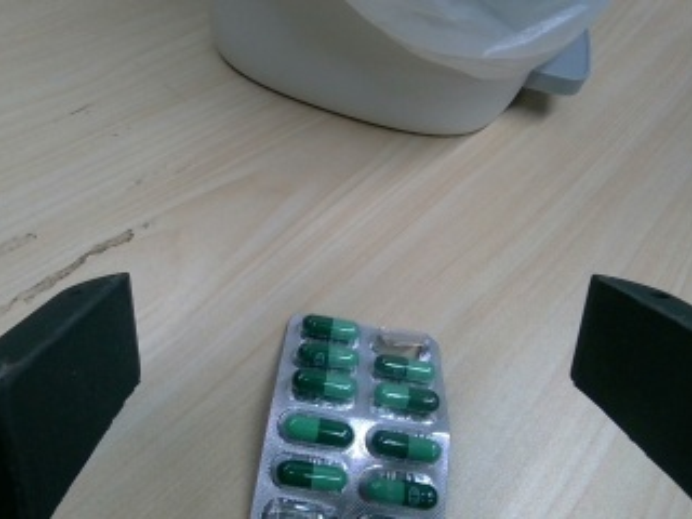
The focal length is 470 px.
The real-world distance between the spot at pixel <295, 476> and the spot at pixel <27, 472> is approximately 9.2cm.
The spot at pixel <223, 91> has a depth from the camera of 24.7cm.
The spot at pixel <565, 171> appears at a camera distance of 25.6cm.
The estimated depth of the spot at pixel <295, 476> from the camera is 13.7cm.
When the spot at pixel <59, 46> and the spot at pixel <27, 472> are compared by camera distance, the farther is the spot at pixel <59, 46>.
